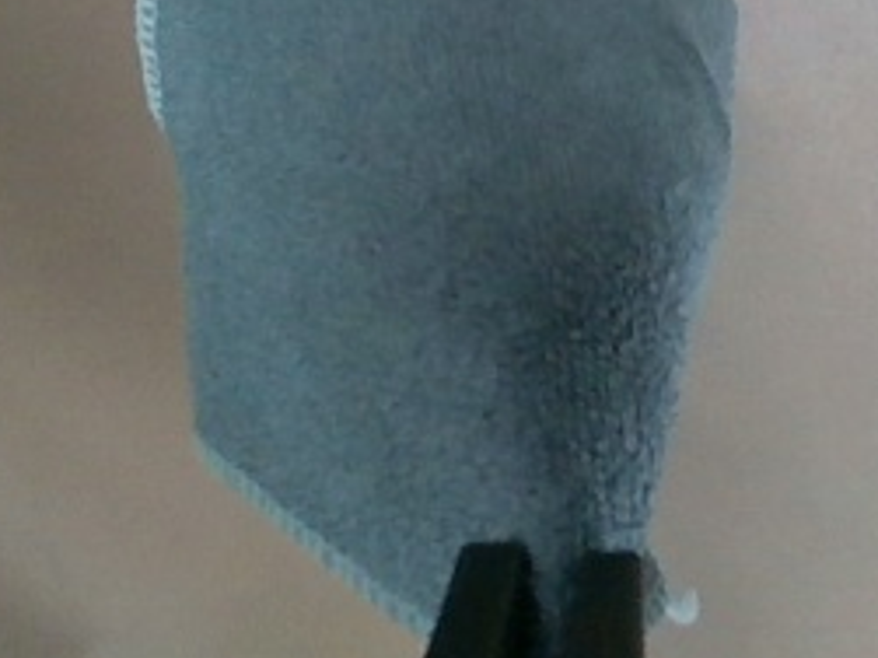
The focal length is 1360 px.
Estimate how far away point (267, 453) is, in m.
0.185
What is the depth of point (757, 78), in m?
0.625
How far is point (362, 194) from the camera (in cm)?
19.1
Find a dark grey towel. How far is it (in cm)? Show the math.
Pixel: (439, 64)
Edges: (188, 230), (726, 163)
Span in pixels = √((726 - 188)² + (230 - 163)²) = 542 px
Real span ≈ 8.0 cm
Depth = focal length · real span / span in pixels = 1360 · 8.0 / 542 = 20.1 cm
